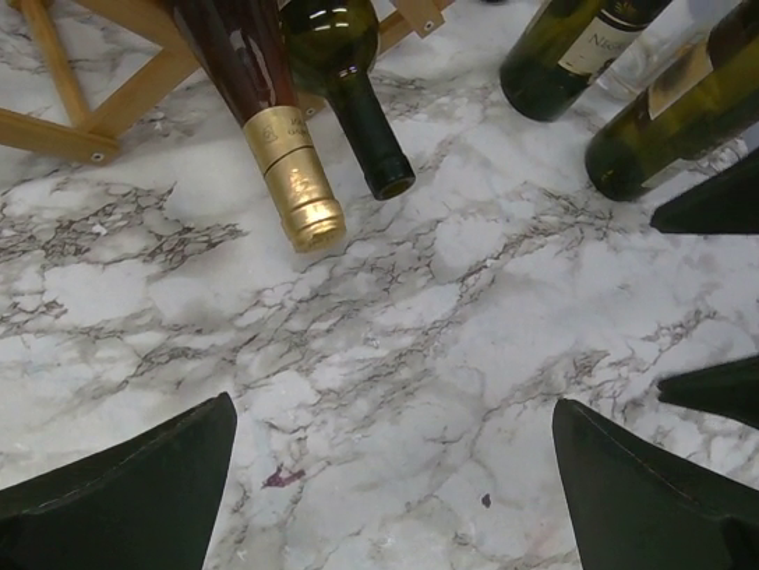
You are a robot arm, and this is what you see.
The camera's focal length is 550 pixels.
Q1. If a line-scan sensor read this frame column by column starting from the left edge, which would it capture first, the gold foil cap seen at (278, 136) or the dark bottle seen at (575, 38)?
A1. the gold foil cap

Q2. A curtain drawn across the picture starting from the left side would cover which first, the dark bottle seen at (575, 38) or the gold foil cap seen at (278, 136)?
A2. the gold foil cap

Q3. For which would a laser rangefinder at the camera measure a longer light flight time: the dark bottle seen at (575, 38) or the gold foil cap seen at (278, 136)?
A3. the dark bottle

